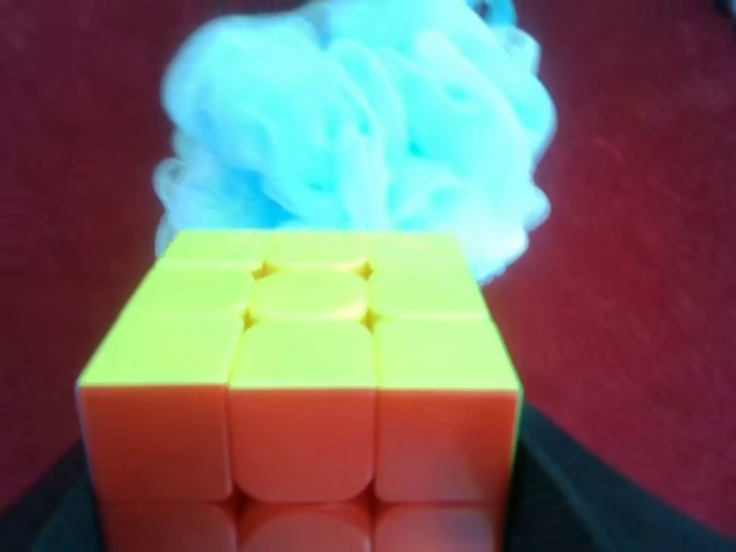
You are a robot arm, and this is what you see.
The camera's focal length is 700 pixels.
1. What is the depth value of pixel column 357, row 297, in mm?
approximately 115 mm
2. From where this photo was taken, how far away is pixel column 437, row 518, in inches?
approximately 4.0 in
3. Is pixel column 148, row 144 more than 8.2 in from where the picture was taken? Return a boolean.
true
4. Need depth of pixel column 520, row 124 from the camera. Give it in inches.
approximately 8.7 in
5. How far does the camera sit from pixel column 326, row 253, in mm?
approximately 131 mm
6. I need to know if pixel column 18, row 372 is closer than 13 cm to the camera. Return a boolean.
false
